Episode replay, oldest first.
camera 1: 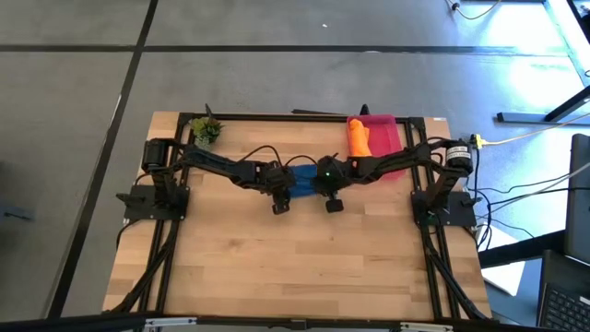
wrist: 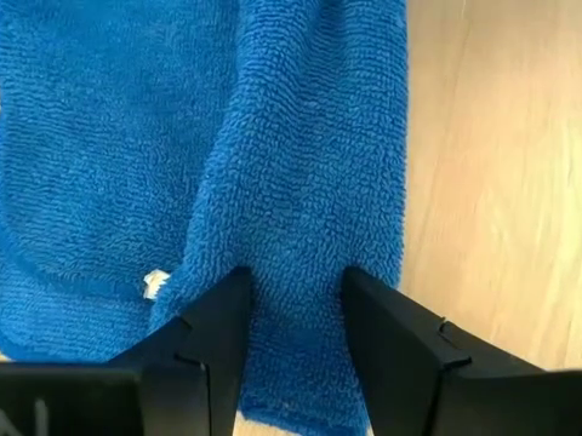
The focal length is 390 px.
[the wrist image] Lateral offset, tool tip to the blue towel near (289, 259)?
left 0.3 cm
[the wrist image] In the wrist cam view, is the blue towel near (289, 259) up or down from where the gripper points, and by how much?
up 1.3 cm
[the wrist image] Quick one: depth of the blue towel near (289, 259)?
approx. 9.8 cm
